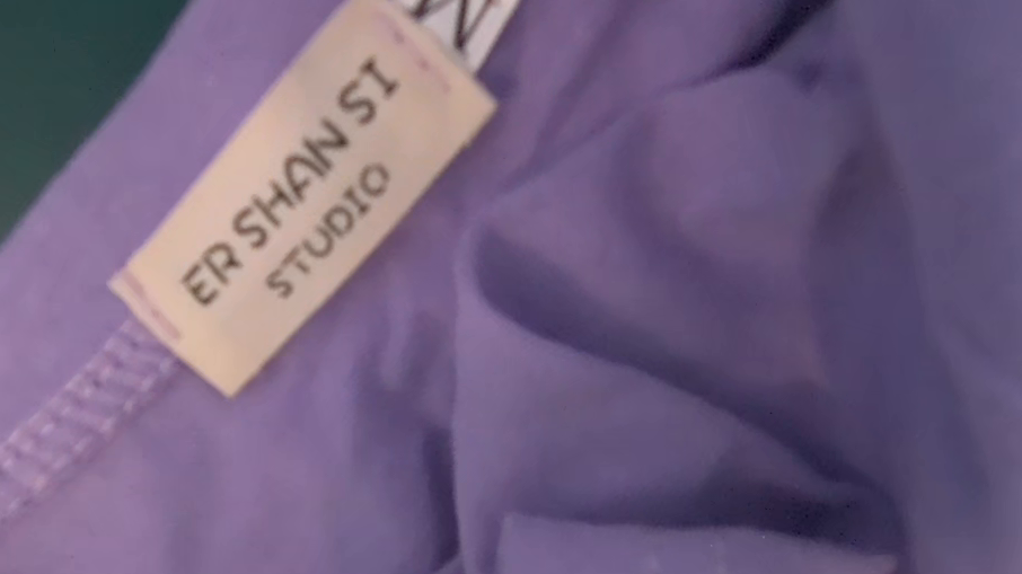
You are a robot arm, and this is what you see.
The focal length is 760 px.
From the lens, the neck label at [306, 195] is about 3.0 inches away.
